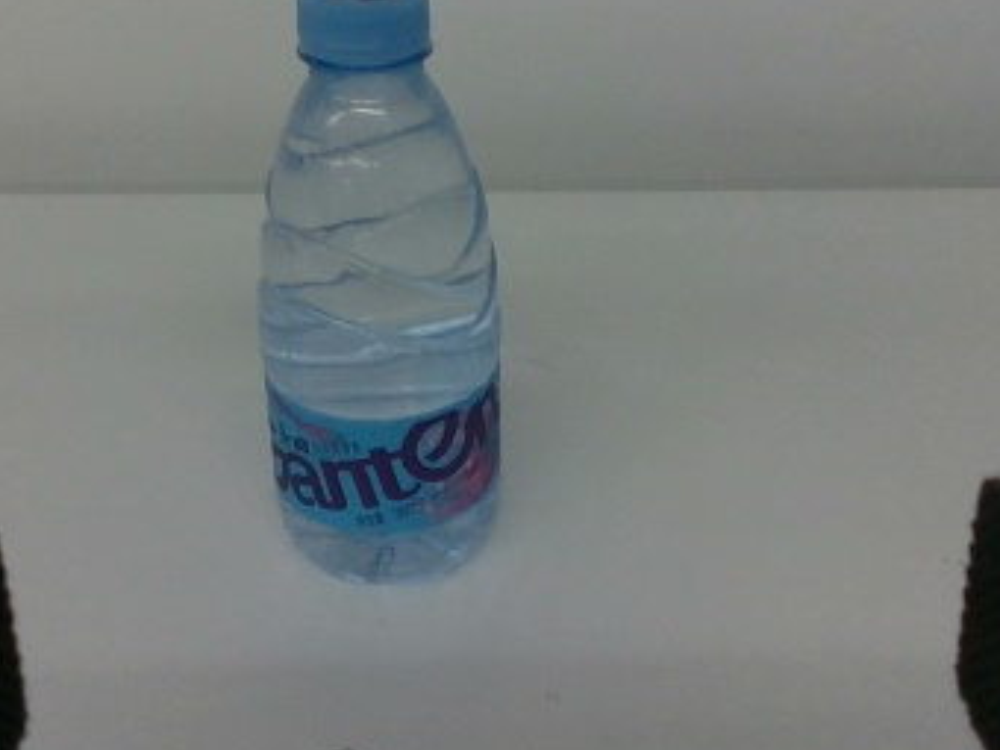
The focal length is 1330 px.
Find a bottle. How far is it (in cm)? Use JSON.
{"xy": [380, 330], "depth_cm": 31.9}
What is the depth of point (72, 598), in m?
0.37
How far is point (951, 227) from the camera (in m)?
0.56
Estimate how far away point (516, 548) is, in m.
0.38
